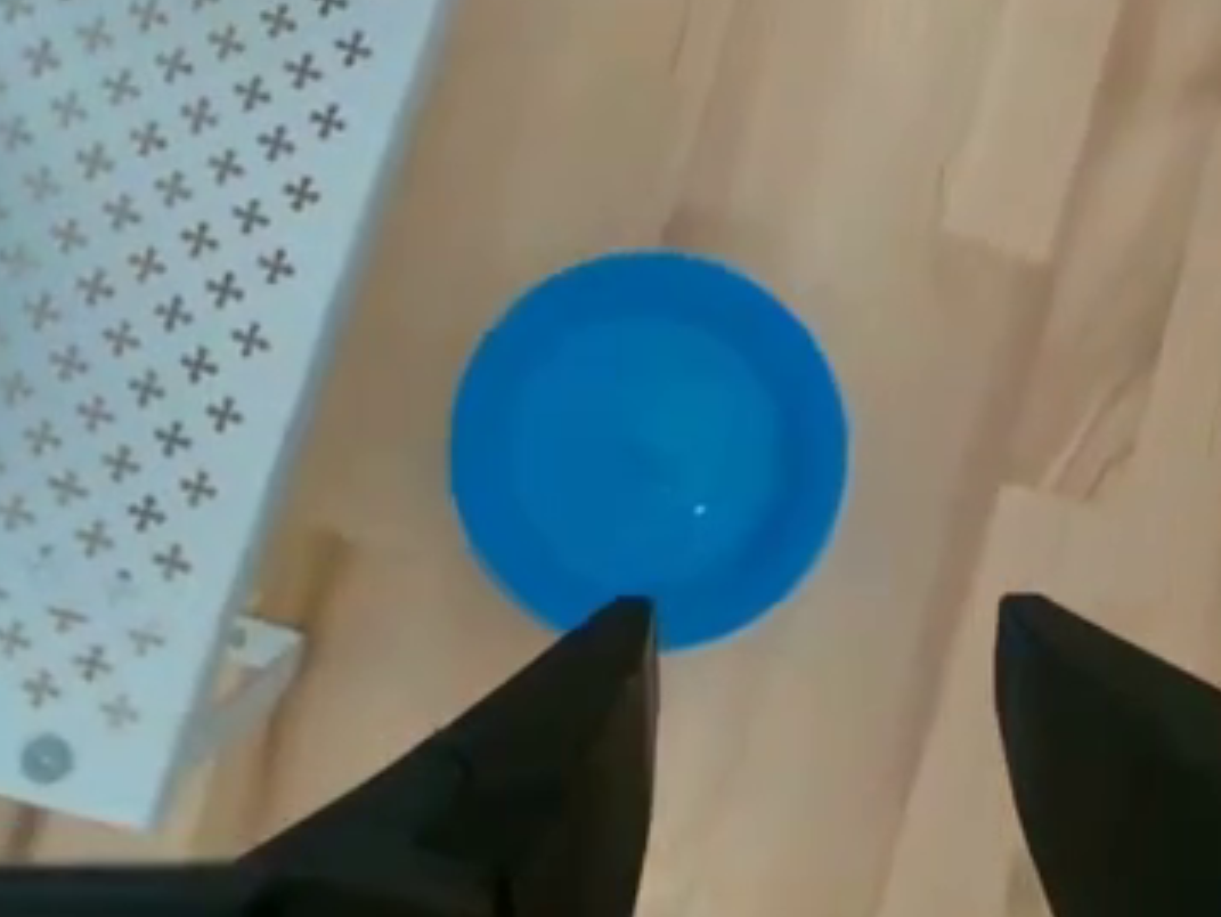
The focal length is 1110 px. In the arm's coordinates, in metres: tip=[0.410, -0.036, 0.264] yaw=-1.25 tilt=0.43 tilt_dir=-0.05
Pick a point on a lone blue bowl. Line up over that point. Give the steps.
Lone blue bowl: at (651, 497)
Where the gripper would land: (639, 560)
Error right in the picture: about 0.004 m
Error up in the picture: about 0.021 m
Picture right, in the arm's axes = (cos(yaw), sin(yaw)) = (cos(-1.25), sin(-1.25)) = (0.315, -0.949)
Picture up, in the arm's axes = (-sin(yaw), cos(yaw)) = (0.949, 0.315)
Move = error right * picture right + error up * picture up = 0.004 * (0.315, -0.949) + 0.021 * (0.949, 0.315) = (0.021, 0.003) m
Goal = tip + move = (0.410, -0.036) + (0.021, 0.003) = (0.431, -0.033) m
Length of the move = sqrt(0.021^2 + 0.003^2) = 0.021 m
Lined up to begin with (within 0.02 m)? 0.021 >= 0.02, so no
